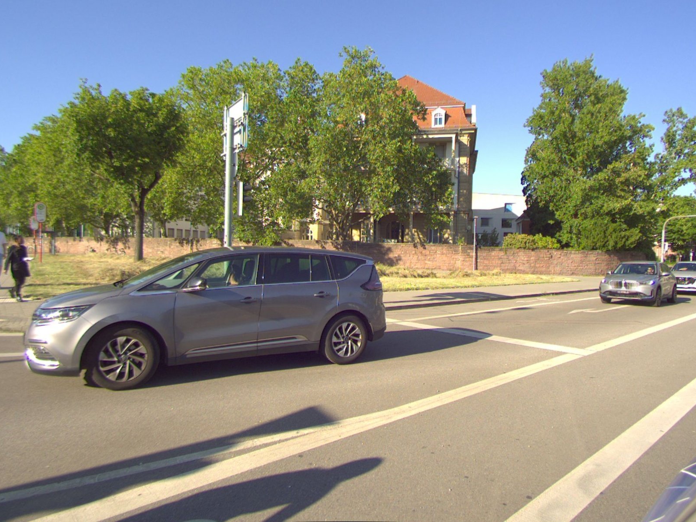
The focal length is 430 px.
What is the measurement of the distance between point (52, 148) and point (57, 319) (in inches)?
2135

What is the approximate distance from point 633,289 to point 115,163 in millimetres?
24785

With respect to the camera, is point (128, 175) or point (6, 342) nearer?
point (6, 342)

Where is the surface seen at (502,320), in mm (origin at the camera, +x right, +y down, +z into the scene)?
(3835, 1415, 10708)

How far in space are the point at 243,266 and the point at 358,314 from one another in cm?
179

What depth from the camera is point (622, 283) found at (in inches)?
610

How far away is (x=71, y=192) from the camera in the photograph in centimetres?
4998

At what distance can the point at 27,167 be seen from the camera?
173 feet

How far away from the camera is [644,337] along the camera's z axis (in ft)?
27.9

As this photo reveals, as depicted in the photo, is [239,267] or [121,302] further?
[239,267]

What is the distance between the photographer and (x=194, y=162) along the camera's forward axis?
38.6 m

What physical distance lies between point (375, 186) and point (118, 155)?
1856 centimetres

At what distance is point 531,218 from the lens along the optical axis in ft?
246

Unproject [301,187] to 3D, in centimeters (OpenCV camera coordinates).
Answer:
(-381, -580, 3548)

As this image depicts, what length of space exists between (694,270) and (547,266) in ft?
53.5

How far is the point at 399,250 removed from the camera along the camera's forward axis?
3850 centimetres

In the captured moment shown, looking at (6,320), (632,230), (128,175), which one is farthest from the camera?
(632,230)

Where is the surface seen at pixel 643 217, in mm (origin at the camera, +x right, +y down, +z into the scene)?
(26879, -3785, 39202)

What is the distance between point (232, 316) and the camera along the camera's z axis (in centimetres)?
549

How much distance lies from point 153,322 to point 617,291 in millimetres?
16290

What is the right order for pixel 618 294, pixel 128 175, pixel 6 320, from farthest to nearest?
pixel 128 175, pixel 618 294, pixel 6 320

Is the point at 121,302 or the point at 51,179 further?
the point at 51,179

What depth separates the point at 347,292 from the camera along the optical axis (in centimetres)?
625
